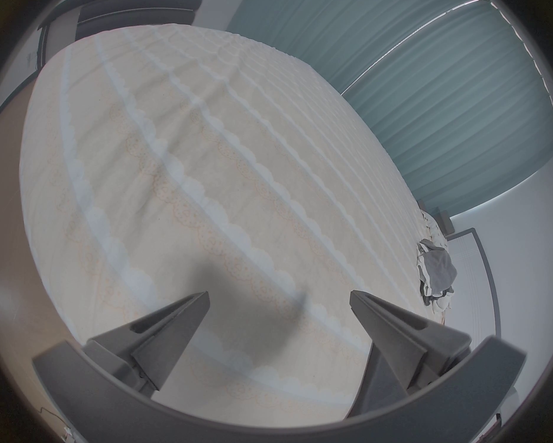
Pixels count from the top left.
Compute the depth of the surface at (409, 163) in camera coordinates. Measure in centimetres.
111.8 centimetres

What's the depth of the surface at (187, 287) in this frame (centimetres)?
9.1 centimetres

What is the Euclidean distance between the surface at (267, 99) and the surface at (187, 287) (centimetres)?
30.7 centimetres

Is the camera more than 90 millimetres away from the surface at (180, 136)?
Yes

